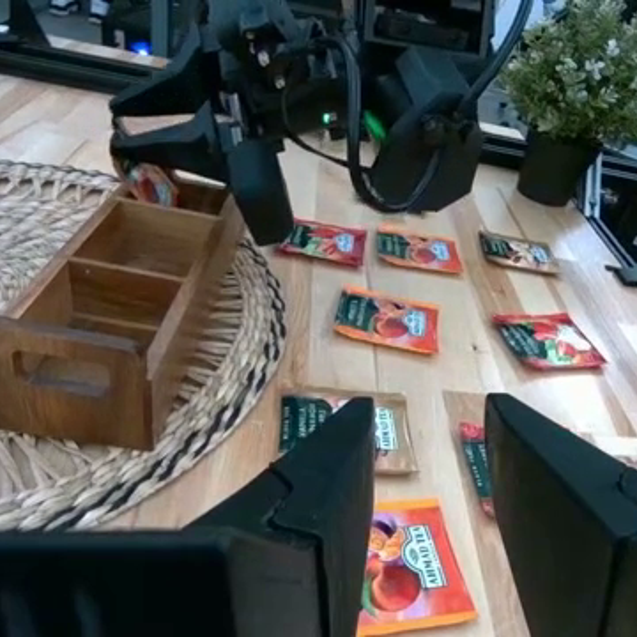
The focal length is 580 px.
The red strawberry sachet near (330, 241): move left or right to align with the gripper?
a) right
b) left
a)
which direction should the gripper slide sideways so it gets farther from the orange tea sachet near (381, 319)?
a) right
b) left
a)
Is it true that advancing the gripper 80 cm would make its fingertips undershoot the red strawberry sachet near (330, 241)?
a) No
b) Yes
a)
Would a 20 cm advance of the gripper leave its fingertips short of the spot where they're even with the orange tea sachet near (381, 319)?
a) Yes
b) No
a)
